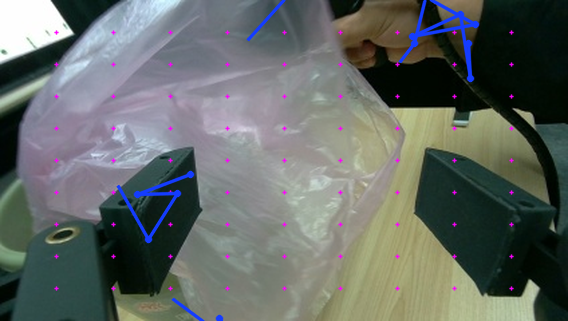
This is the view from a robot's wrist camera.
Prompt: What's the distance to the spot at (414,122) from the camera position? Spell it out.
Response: forty-eight centimetres

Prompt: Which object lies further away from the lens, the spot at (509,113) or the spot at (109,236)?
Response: the spot at (509,113)

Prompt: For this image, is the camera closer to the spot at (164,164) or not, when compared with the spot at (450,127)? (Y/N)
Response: Y

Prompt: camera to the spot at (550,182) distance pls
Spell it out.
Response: thirty-one centimetres

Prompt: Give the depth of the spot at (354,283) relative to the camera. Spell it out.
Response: thirty centimetres

